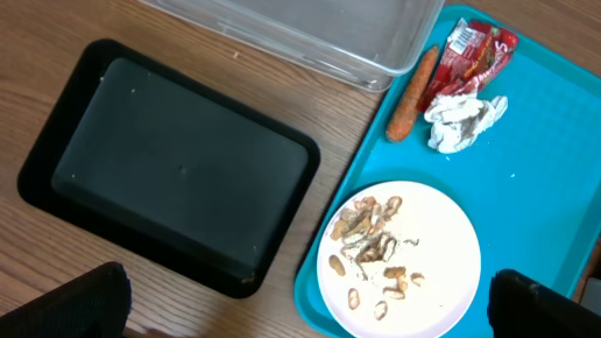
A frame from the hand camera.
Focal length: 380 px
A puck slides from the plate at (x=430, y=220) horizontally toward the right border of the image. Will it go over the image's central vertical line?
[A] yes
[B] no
[B]
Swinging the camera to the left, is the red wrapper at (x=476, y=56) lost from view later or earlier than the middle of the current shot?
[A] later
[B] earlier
[B]
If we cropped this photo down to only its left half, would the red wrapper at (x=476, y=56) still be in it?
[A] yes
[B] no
[B]
